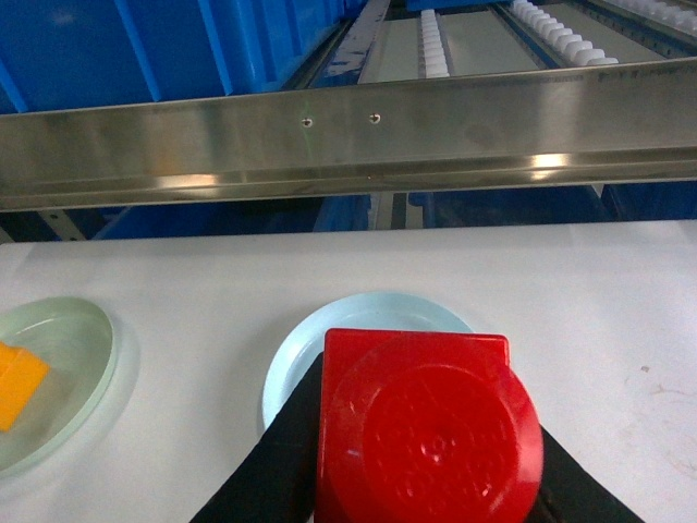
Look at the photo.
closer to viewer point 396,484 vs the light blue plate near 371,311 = point 396,484
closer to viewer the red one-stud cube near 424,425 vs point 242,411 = red one-stud cube near 424,425
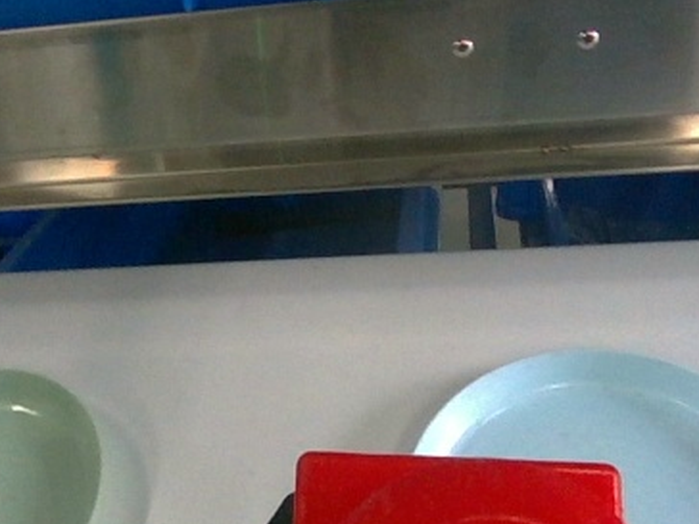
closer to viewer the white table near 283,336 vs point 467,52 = point 467,52
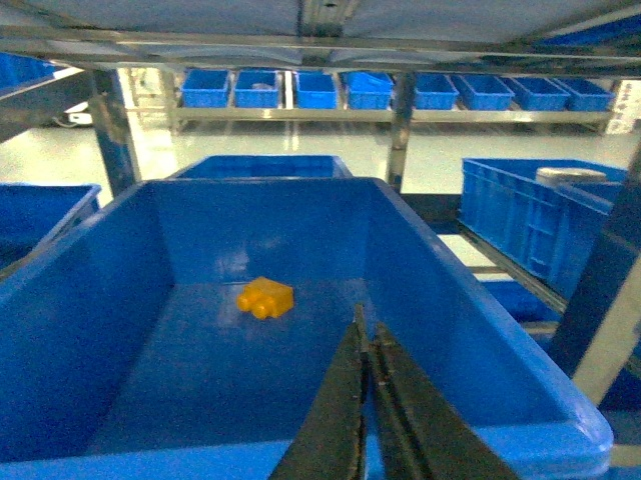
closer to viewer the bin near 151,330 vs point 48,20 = point 48,20
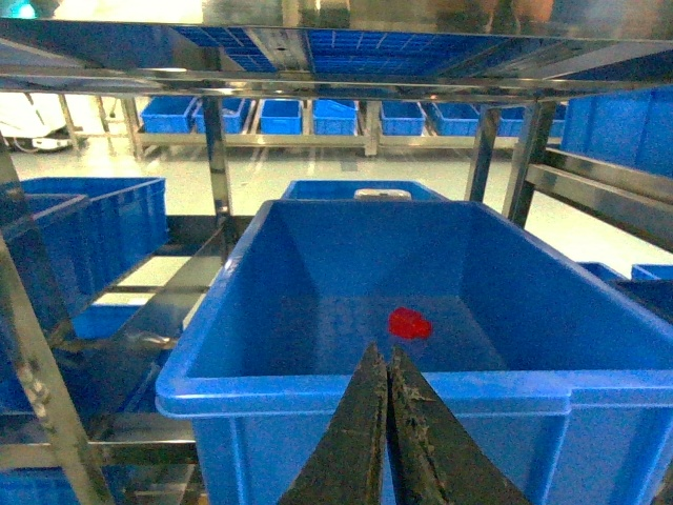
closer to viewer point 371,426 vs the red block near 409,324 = point 371,426
